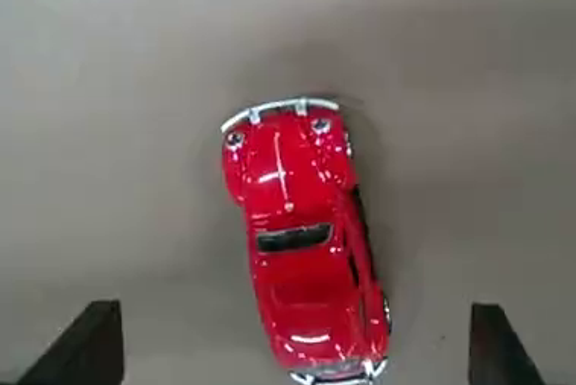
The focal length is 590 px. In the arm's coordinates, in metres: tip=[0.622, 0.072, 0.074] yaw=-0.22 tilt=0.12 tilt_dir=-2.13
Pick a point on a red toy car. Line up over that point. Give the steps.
Red toy car: at (289, 174)
Spot straight below the gripper: (312, 243)
Gap right in the picture ≈ -0.009 m
Gap up in the picture ≈ 0.022 m
Picture right, in the arm's axes = (cos(yaw), sin(yaw)) = (cos(-0.22), sin(-0.22)) = (0.976, -0.218)
Picture up, in the arm's axes = (-sin(yaw), cos(yaw)) = (0.218, 0.976)
Move = gap right × picture right + gap up × picture up = -0.009 × (0.976, -0.218) + 0.022 × (0.218, 0.976) = (-0.004, 0.023) m
Target = tip + move = (0.622, 0.072) + (-0.004, 0.023) = (0.618, 0.095) m
Length of the move = √((-0.004)² + 0.023²) = 0.023 m
Lined up to begin with (within 0.02 m)? 0.023 ≥ 0.02, so no
